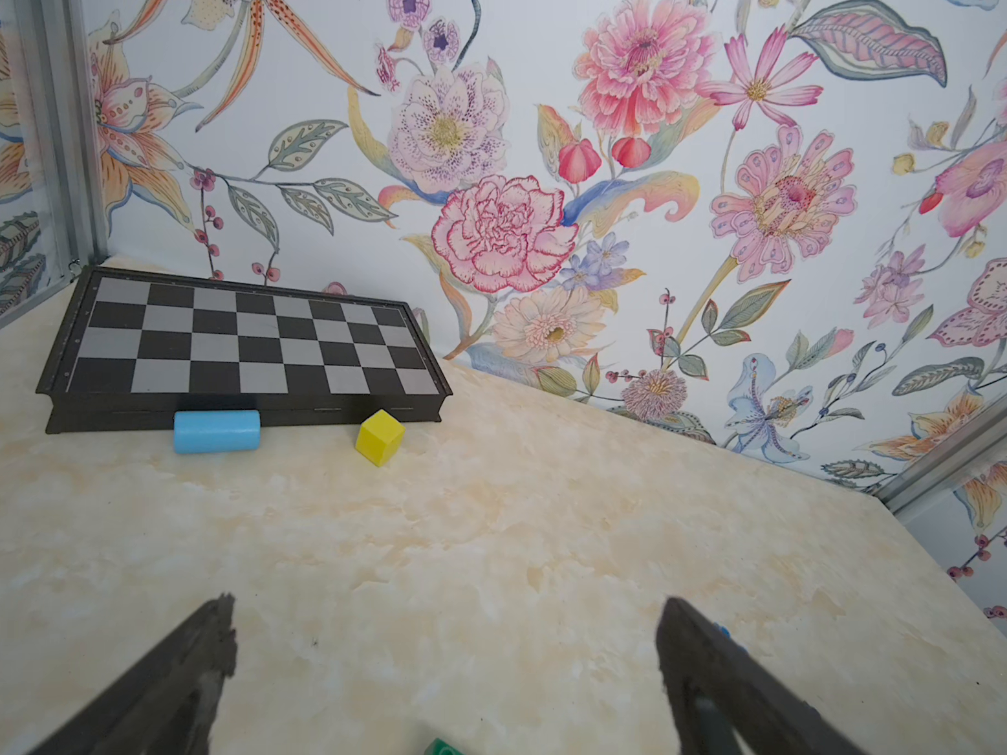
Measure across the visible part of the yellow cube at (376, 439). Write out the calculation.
Real size ≈ 3.9 cm
Endpoints: (365, 455), (393, 418)
Apparent size = √((393 - 365)² + (455 - 418)²) = 46 px
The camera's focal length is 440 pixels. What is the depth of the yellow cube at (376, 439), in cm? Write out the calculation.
Depth = focal length · real size / apparent size = 440 · 3.9 / 46 = 37.3 cm
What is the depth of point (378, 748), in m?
0.237
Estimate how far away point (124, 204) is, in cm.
47.6
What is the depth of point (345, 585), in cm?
29.6
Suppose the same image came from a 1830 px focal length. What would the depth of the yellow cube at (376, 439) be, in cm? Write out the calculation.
Depth = focal length · real size / apparent size = 1830 · 3.9 / 46 = 155.2 cm
